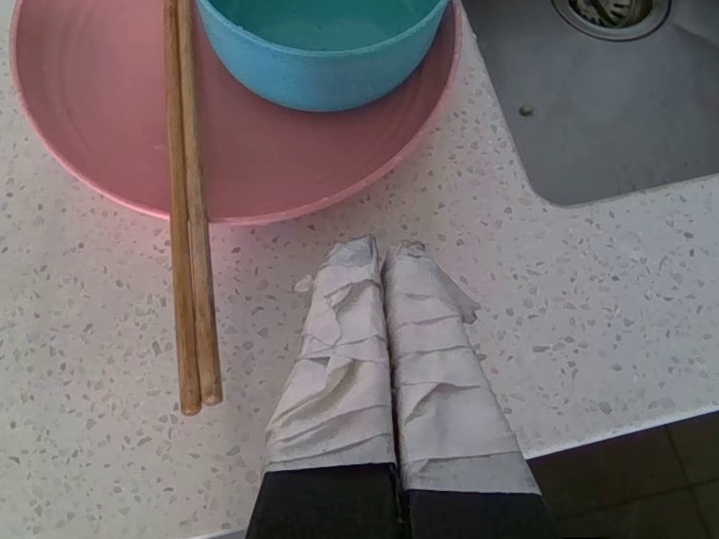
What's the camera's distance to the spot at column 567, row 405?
24.7 cm from the camera.
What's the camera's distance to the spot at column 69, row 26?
28.0 cm from the camera.
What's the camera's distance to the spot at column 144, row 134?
26.5 cm from the camera.
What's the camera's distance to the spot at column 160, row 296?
25.8 cm from the camera.
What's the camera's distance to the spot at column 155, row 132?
26.7 cm from the camera.
